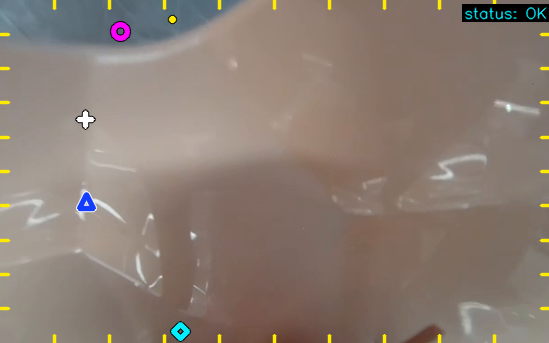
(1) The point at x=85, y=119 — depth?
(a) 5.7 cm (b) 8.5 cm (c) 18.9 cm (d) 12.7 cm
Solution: b
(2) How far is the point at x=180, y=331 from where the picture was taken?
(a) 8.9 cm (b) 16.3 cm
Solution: a
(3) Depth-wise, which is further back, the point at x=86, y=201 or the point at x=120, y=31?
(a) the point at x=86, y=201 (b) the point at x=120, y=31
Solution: b
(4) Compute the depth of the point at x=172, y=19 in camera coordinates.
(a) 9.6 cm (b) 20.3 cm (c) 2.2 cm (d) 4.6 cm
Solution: a
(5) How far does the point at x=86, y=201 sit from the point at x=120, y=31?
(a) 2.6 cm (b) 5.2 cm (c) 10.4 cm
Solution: b
